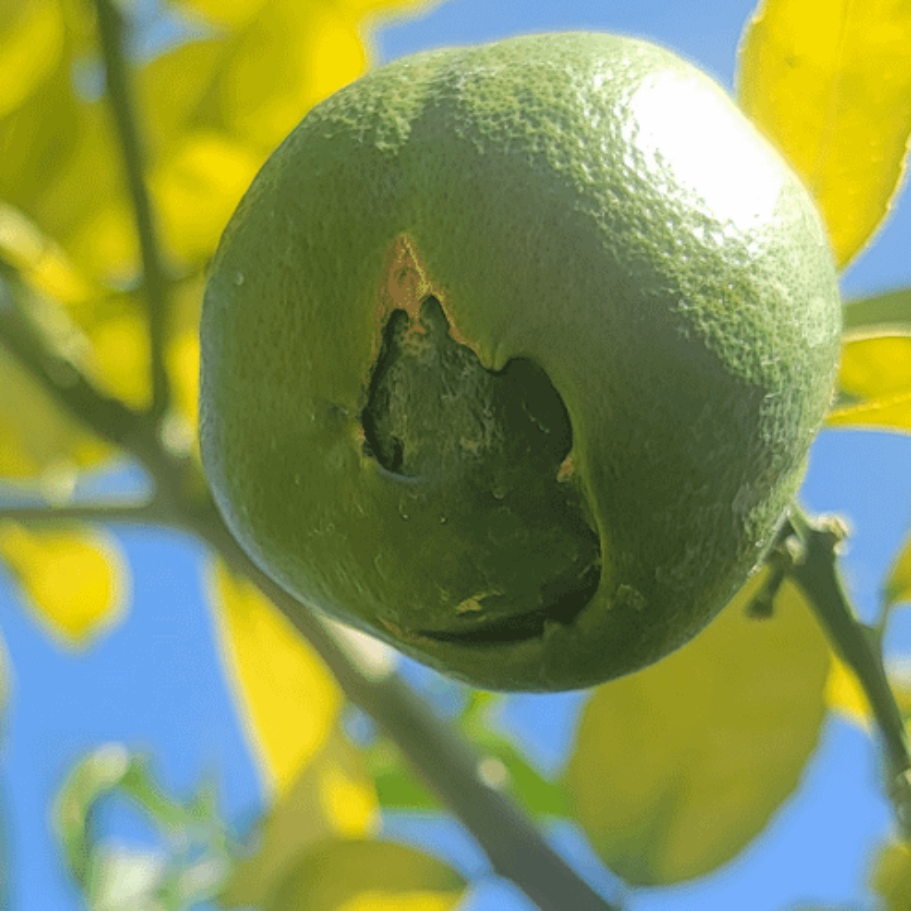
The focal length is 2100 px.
Input: What is the Euclidean distance between the yellow-green leaf seen at <845, 54> and the unripe lime seen at <518, 355>?
1) 0.055 m
2) 0.118 m
3) 0.253 m
Output: 1
Input: What is the Euclidean distance between the stem attached to fruit seen at <854, 653> and the point at <721, 727>?
1) 0.035 m
2) 0.054 m
Output: 1
Input: What is the Euclidean distance between the point at <716, 836> and the point at <651, 845>?
Output: 0.008 m
Input: Between the point at <716, 836> and the yellow-green leaf seen at <845, 54>, which is at greater depth?
1) the yellow-green leaf seen at <845, 54>
2) the point at <716, 836>
Output: 2
Input: The unripe lime seen at <518, 355> closer than the stem attached to fruit seen at <854, 653>?
1) No
2) Yes
Output: 2
Input: Please tell me the depth of the point at <651, 845> as seen from the camera.
1) 0.256 m
2) 0.533 m
Output: 1
Input: depth from camera for the point at <721, 727>
1) 0.710 m
2) 0.251 m
3) 0.422 m
4) 1.195 m
Output: 2
